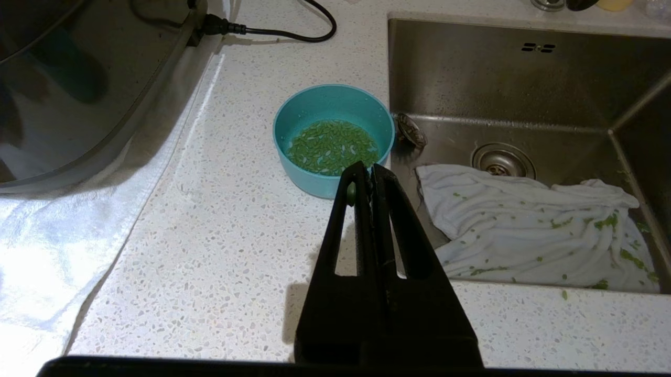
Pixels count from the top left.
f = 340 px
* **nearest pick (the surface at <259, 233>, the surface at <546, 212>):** The surface at <259, 233>
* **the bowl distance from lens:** 28.9 centimetres
